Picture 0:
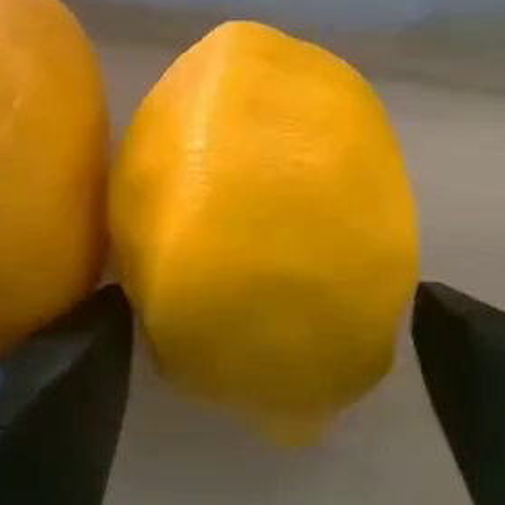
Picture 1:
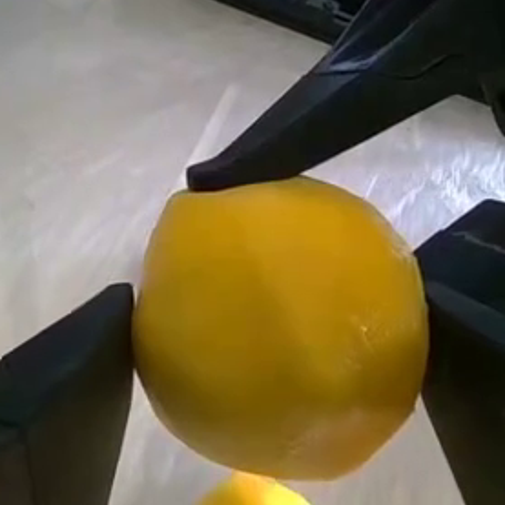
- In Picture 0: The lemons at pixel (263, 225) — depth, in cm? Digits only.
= 8.3
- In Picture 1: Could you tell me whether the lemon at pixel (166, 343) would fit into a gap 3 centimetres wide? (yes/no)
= No
